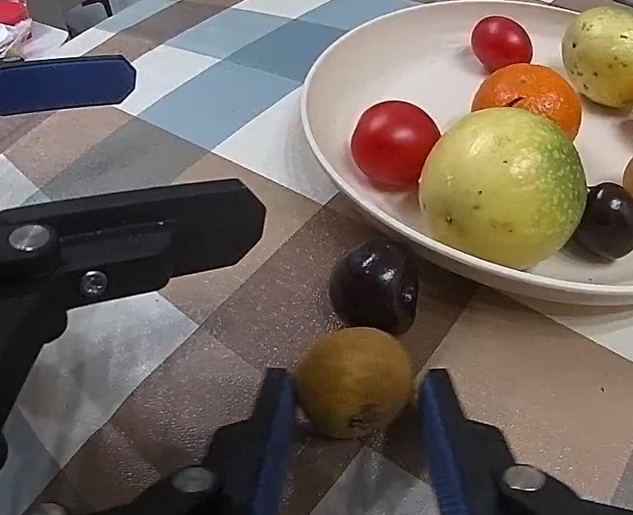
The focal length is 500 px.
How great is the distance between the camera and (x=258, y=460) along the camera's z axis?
0.281ft

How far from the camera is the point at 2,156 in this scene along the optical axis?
25.0cm

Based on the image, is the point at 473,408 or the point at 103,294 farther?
the point at 473,408

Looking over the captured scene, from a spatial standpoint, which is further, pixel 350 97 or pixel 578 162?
pixel 350 97

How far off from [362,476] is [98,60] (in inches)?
6.40

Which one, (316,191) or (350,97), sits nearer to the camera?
(316,191)

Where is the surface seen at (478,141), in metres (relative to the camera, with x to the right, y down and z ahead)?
(0.042, -0.031, 0.124)

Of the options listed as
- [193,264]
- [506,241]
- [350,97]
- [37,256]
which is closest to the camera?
[37,256]

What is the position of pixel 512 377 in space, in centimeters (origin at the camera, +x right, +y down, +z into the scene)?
(5.5, 3.4, 13.2)

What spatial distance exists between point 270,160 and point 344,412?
12.6 centimetres

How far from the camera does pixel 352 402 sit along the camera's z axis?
0.111 m

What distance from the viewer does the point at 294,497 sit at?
0.119 m

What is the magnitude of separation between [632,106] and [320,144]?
0.515 feet

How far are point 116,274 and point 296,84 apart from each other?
0.623 feet

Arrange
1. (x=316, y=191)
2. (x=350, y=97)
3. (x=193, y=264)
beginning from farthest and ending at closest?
(x=350, y=97), (x=316, y=191), (x=193, y=264)

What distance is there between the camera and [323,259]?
0.169 m

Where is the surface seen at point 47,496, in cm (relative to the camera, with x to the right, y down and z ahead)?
(-8.2, 7.0, 12.3)

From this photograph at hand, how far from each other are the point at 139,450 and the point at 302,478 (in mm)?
48

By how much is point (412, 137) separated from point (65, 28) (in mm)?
1310

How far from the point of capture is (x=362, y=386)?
0.364 feet

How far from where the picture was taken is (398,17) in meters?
0.232

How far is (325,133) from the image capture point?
18.7 cm

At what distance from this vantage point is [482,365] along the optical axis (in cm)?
13.6
